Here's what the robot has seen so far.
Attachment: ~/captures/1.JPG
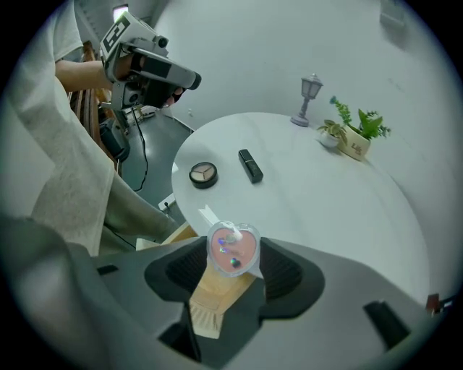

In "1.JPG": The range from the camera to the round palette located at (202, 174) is 0.19 metres.
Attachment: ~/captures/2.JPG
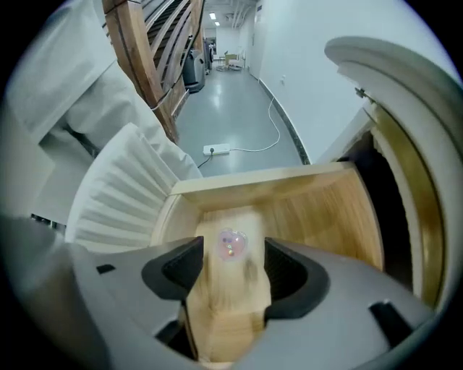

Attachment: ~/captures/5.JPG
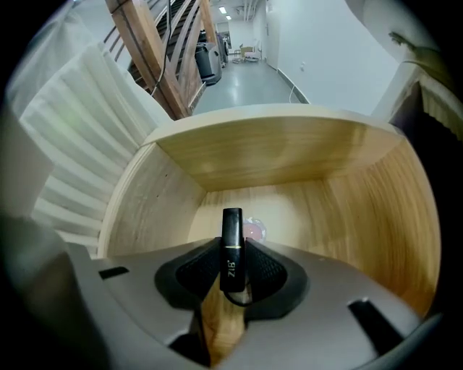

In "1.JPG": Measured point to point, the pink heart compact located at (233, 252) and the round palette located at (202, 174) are 0.13 metres apart.
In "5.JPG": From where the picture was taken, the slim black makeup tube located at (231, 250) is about 0.10 metres away.
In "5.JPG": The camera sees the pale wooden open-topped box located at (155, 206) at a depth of 0.08 metres.
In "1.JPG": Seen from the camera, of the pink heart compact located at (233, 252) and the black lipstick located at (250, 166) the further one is the black lipstick.
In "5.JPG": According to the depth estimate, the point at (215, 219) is 0.14 metres from the camera.
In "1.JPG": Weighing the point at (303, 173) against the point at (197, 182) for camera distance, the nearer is the point at (197, 182).
